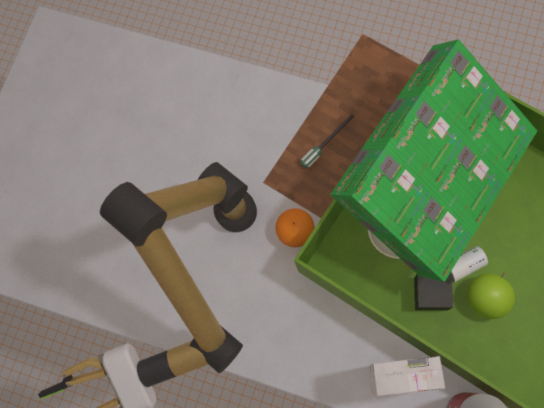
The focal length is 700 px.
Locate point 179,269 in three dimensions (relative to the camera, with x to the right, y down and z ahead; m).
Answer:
(-0.118, 0.084, 0.894)

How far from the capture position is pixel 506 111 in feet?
3.379

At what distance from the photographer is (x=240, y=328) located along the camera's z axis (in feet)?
3.759

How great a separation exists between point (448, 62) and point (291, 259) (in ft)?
1.345

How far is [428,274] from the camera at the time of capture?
1.010 m

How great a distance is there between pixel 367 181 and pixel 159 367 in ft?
1.330

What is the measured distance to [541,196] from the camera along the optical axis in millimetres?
1147

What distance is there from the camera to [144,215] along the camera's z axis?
809 millimetres

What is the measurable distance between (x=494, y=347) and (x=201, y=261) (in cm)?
49.5

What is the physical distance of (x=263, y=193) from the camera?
1.198 meters

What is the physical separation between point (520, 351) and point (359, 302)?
287 millimetres

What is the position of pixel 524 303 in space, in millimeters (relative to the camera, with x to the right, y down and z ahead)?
(405, 159, 1108)

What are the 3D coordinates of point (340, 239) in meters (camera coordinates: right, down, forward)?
(0.114, 0.059, 1.162)

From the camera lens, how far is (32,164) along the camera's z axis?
1.252 meters

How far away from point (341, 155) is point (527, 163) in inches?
12.35

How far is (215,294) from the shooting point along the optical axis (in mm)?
1163

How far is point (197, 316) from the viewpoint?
37.26 inches
